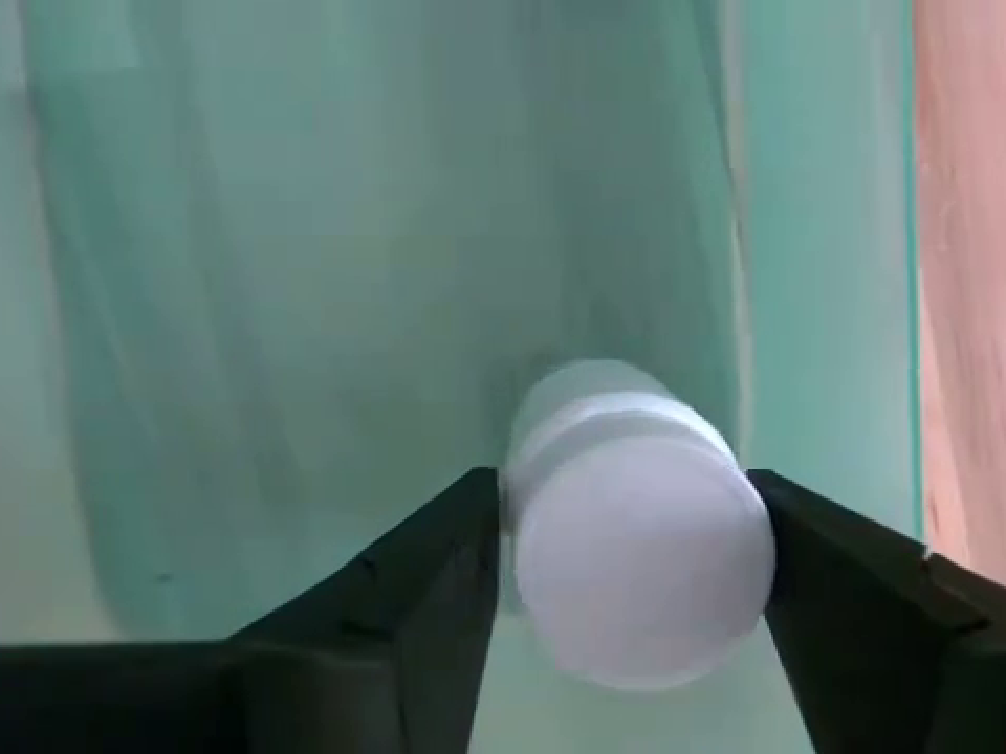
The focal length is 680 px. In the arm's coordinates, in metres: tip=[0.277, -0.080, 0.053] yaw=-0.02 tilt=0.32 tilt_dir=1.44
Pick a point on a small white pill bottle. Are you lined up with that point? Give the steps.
Small white pill bottle: pixel (633, 556)
Spot straight below the gripper: (633, 493)
Offset right in the image ≈ -0.003 m
Offset up in the image ≈ -0.004 m
Image right, in the arm's axes = (cos(yaw), sin(yaw)) = (cos(-0.02), sin(-0.02)) = (1.000, -0.020)
Image up, in the arm's axes = (-sin(yaw), cos(yaw)) = (0.020, 1.000)
Move = offset right · image right + offset up · image up = -0.003 · (1.000, -0.020) + (-0.004) · (0.020, 1.000) = (-0.003, -0.004) m
Goal = tip + move = (0.277, -0.080) + (-0.003, -0.004) = (0.274, -0.084) m
Length of the move = √((-0.003)² + (-0.004)²) = 0.005 m
Lined up (within 0.02 m)? 0.005 < 0.02, so yes
